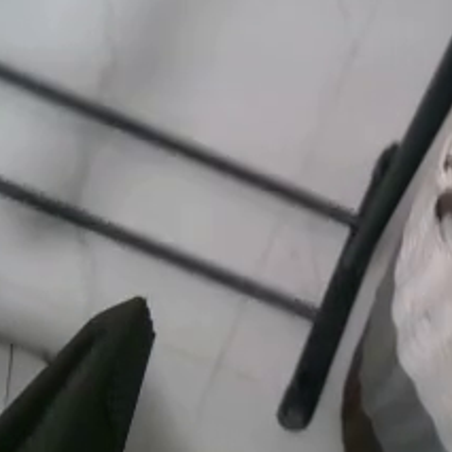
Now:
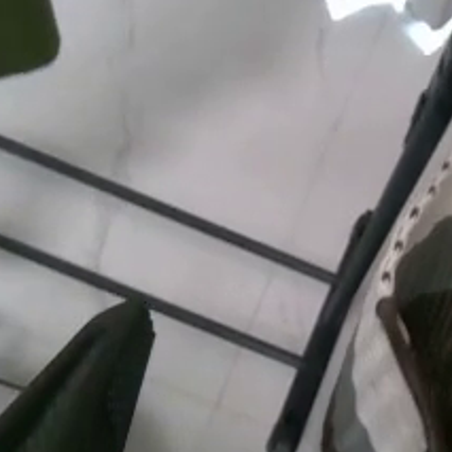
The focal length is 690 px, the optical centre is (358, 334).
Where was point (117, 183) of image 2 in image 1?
[103, 106]
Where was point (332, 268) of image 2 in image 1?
[352, 208]
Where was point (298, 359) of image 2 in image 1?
[313, 311]
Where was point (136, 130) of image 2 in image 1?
[125, 47]
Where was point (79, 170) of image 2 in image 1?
[57, 91]
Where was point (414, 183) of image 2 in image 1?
out of view
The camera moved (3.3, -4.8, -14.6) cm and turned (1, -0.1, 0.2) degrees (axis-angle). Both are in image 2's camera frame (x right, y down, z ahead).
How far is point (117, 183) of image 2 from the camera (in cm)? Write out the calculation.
In image 1: (103, 106)
Lens distortion: small
Corrected for the turn = (103, 106) rotated by (-1, 0.1, -0.2) degrees = (105, 120)
Disparity in y = 120 − 183 = -63 px
Pixels from centre = 120 − 334 = -214 px
Depth = (focal length × move down − pixels from centre × move ahead) ÷ disparity = (690 × (-4.8) − (-214) × (-14.6)) ÷ (-63) = (-3312 − 3124.4) ÷ (-63) = -6436.4 ÷ (-63) = 102.2 cm
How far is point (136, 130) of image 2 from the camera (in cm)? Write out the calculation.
In image 1: (125, 47)
Lens distortion: small
Corrected for the turn = (125, 47) rotated by (-1, 0.1, -0.2) degrees = (127, 62)
Disparity in y = 62 − 130 = -68 px
Pixels from centre = 62 − 334 = -272 px
Depth = (focal length × move down − pixels from centre × move ahead) ÷ disparity = (690 × (-4.8) − (-272) × (-14.6)) ÷ (-68) = (-3312 − 3971.2) ÷ (-68) = -7283.2 ÷ (-68) = 107.1 cm
